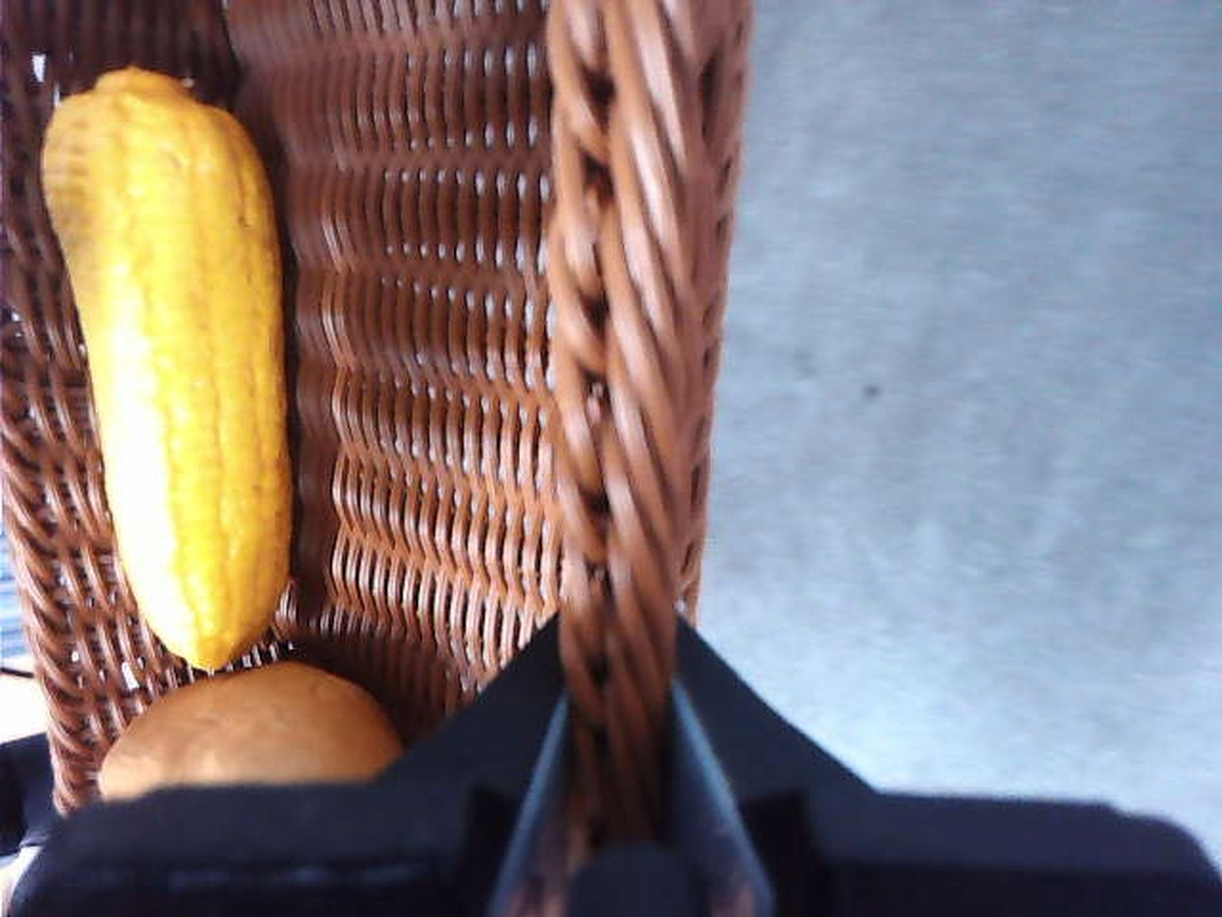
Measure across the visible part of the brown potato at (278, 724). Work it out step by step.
Actual span ≈ 5.9 cm
Edge pixels: (121, 737), (383, 716)
Span in the image = √((383 - 121)² + (737 - 716)²) = 263 px
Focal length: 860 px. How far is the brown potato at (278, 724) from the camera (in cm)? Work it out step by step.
Distance = focal length × actual span / span in the image = 860 × 5.9 / 263 = 19.3 cm
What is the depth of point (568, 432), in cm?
9.9
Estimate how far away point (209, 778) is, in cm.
18.2
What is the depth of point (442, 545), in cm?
19.1
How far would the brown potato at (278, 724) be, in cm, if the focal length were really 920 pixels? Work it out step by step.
Distance = focal length × actual span / span in the image = 920 × 5.9 / 263 = 20.6 cm
